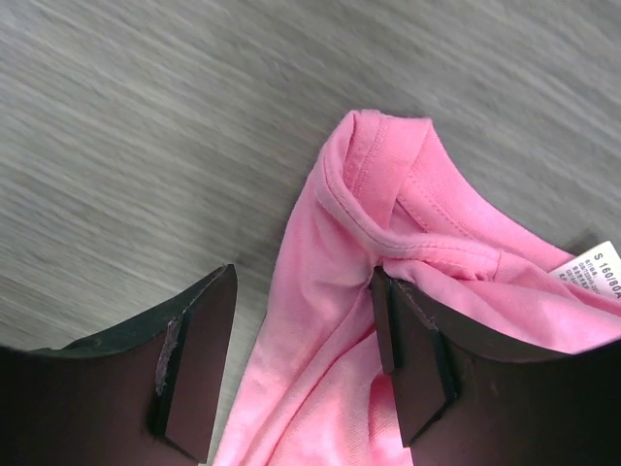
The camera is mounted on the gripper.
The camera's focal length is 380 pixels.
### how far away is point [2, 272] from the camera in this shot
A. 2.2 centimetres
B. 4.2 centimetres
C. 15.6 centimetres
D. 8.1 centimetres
C.

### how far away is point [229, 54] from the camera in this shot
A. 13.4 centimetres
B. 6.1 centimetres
A.

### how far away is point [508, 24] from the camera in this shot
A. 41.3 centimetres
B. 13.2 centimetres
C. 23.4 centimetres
B.

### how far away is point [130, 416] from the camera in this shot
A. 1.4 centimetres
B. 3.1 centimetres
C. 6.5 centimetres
C.

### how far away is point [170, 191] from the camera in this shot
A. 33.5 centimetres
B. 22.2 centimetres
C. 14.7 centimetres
C.

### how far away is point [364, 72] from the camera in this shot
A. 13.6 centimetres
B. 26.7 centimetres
A.

